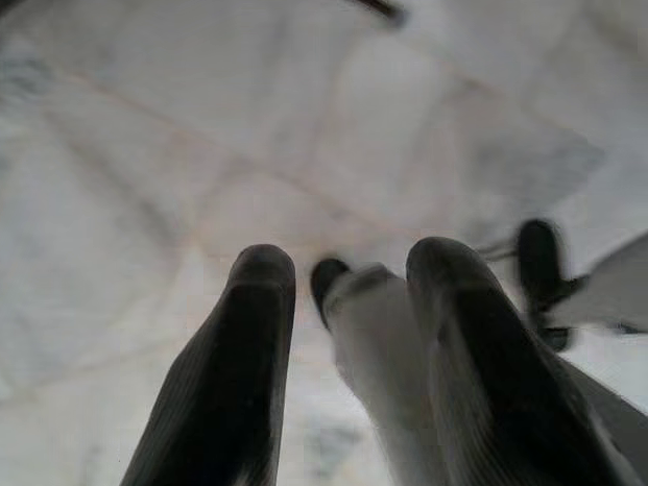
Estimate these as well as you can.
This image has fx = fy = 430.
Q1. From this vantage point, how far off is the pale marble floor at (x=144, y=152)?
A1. 0.638 meters

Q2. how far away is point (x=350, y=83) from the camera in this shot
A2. 0.634 meters

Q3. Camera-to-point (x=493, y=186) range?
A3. 0.641 meters

